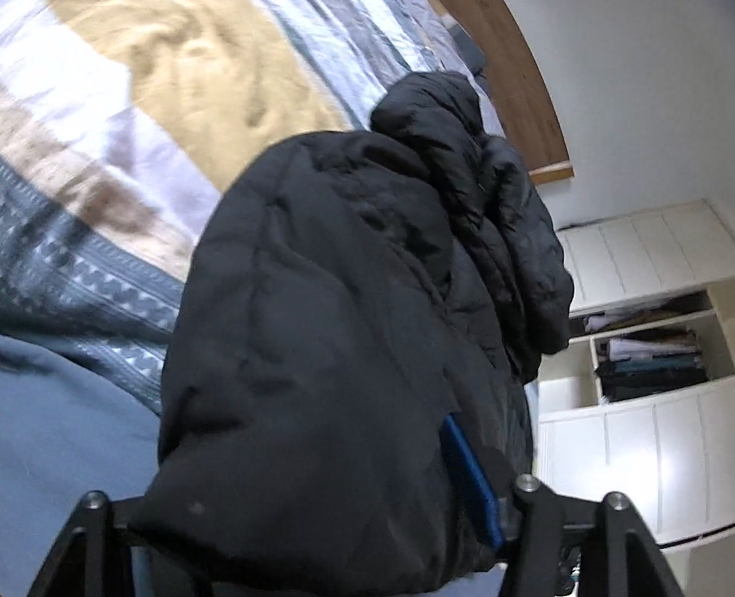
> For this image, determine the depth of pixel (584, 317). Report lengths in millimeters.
Approximately 1784 mm.
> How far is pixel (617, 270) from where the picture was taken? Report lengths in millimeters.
Its depth is about 1753 mm.
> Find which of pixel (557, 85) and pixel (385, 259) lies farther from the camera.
Pixel (557, 85) sits farther back.
